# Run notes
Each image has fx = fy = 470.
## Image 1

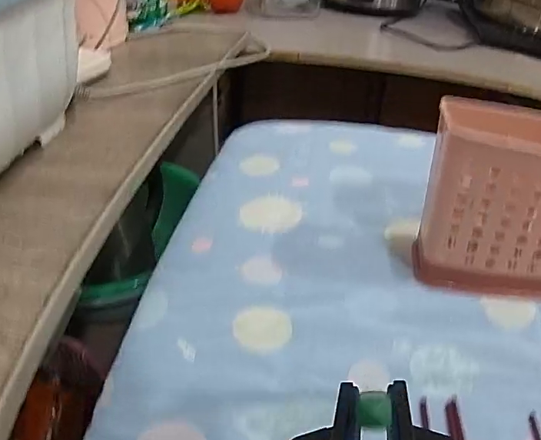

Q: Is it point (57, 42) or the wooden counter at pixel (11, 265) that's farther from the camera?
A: point (57, 42)
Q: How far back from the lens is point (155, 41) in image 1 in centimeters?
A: 72.7 centimetres
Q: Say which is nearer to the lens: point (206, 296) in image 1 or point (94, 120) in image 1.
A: point (206, 296) in image 1
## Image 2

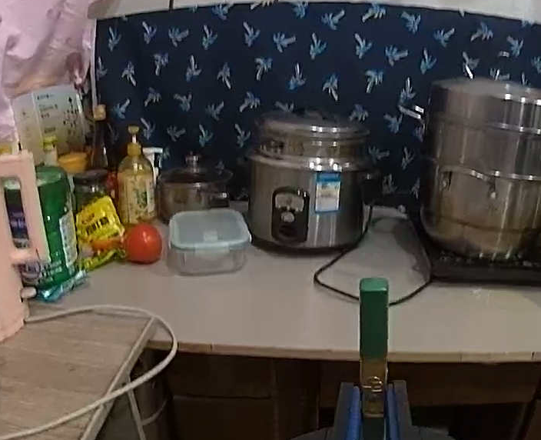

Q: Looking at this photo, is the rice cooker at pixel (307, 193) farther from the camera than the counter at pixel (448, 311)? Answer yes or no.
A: yes
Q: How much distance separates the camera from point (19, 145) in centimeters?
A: 94.9 centimetres
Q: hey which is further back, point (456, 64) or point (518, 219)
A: point (456, 64)
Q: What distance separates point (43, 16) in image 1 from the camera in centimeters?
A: 36.2 centimetres
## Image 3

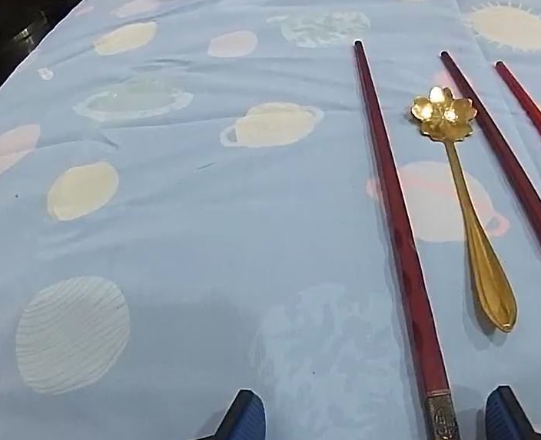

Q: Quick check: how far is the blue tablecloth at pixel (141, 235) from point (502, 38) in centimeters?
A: 23.0 centimetres
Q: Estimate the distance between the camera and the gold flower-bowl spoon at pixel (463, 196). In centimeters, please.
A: 16.6 centimetres
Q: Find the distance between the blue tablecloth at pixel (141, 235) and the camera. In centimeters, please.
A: 17.5 centimetres
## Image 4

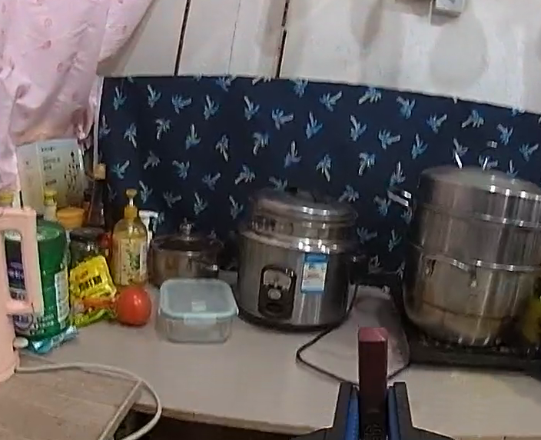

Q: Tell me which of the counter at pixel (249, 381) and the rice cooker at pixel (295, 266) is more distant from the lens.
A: the rice cooker
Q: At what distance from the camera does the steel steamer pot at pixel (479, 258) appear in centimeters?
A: 78.1 centimetres
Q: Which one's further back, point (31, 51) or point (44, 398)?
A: point (31, 51)
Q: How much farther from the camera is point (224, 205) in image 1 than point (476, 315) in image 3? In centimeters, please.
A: 34.8 centimetres
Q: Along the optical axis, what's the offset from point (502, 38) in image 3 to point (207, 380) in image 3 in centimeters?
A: -11.4 centimetres
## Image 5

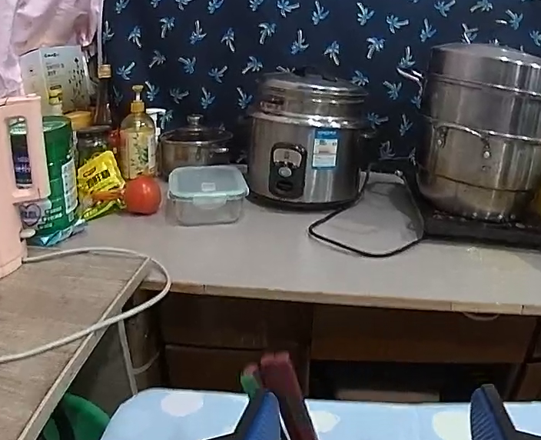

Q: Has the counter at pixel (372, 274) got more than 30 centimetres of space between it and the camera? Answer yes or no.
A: yes
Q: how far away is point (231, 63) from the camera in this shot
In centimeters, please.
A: 116.1 centimetres
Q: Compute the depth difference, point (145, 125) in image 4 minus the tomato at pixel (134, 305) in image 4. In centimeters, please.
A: 30.8 centimetres
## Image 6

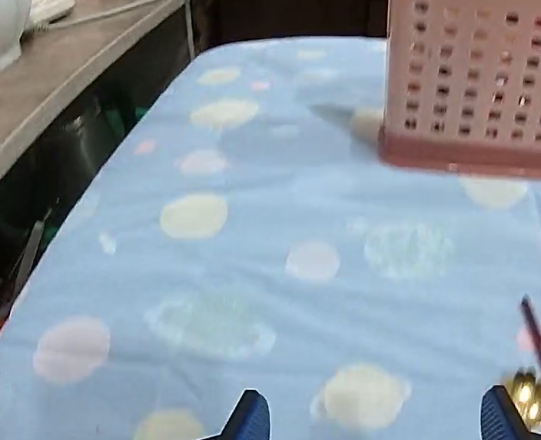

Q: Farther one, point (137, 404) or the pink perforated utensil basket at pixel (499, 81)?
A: the pink perforated utensil basket at pixel (499, 81)
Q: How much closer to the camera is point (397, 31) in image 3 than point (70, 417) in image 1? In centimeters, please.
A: 16.2 centimetres
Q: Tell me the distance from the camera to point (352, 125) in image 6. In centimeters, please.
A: 37.8 centimetres
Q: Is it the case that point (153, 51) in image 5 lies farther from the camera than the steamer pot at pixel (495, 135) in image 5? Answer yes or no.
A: yes
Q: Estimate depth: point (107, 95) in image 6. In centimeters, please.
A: 67.2 centimetres
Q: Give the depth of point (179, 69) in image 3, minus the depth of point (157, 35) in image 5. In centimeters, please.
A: -89.8 centimetres
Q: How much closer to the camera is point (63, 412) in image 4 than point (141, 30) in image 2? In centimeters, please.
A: 55.5 centimetres
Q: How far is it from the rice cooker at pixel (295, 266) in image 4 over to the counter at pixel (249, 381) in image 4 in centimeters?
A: 25.2 centimetres
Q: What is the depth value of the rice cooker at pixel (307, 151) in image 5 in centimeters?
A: 89.7 centimetres
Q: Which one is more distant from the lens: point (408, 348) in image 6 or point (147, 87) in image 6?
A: point (147, 87) in image 6
